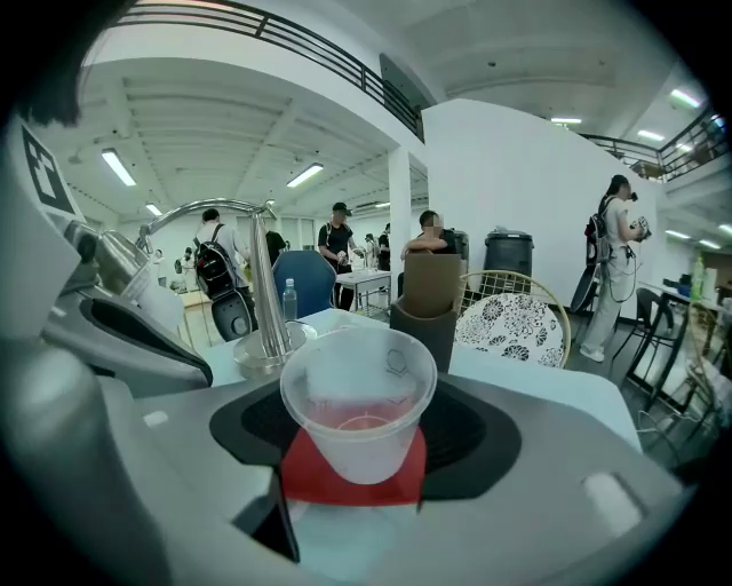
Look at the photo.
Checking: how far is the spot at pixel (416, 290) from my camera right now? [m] Approximately 0.240 metres.
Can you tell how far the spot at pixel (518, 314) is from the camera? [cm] The depth is 49.7 centimetres.
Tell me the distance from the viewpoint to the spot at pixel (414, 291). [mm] About 242 millimetres from the camera.
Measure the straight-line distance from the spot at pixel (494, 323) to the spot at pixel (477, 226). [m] roughly 2.380 metres
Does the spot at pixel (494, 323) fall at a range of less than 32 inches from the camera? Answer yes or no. Yes
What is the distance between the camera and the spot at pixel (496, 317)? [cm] Around 55.3 centimetres.
